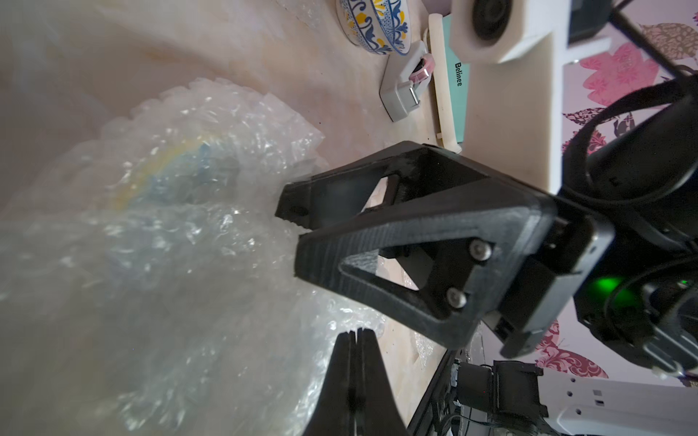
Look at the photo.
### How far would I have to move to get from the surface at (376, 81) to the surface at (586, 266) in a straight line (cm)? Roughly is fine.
Roughly 31 centimetres.

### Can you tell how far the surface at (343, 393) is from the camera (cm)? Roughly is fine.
Roughly 6 centimetres.

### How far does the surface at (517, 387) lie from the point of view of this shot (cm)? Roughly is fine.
Roughly 37 centimetres.

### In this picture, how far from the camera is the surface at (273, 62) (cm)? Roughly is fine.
Roughly 19 centimetres.

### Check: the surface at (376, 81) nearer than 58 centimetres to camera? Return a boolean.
True

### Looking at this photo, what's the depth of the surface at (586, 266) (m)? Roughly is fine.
Roughly 0.09 metres.

